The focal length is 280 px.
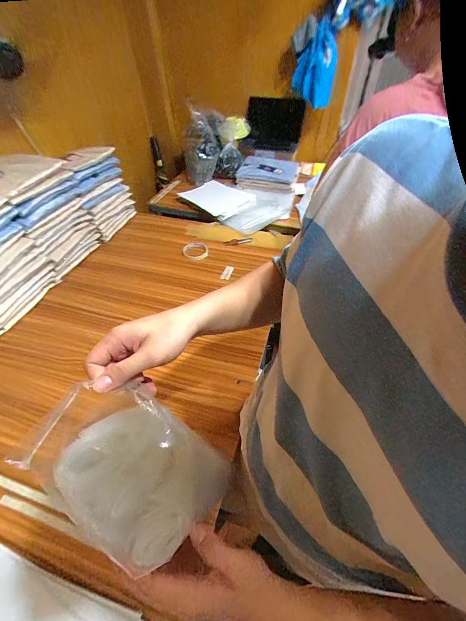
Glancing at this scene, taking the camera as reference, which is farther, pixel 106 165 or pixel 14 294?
pixel 106 165

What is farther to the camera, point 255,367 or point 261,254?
point 261,254

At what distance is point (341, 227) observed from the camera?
25.0cm

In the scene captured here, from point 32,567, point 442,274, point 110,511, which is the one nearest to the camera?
point 442,274

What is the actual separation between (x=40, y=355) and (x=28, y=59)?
68.8 cm

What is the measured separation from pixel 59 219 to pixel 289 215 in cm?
78.3

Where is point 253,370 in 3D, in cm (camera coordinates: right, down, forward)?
(4.7, 13.9, 64.4)

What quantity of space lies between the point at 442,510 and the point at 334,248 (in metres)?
0.200

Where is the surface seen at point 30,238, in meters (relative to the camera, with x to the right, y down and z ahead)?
(-0.535, -0.192, 0.733)

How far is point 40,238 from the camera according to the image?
0.761 metres

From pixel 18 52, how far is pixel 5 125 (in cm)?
53.5

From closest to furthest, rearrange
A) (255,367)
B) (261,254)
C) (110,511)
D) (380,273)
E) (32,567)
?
(380,273) → (110,511) → (32,567) → (255,367) → (261,254)

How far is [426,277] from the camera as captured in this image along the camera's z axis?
18.0 cm

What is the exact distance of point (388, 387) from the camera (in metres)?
0.202

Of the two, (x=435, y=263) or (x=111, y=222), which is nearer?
(x=435, y=263)

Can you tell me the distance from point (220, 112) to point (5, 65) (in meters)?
0.872

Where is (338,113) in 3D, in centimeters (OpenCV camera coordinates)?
(47.4, -88.1, 124.0)

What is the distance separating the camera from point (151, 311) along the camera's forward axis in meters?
0.795

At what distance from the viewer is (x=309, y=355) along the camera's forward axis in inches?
10.44

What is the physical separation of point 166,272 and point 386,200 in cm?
74.0

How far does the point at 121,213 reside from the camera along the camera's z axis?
3.424 ft

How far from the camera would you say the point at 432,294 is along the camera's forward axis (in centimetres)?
17.5

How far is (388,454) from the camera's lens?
0.646 ft
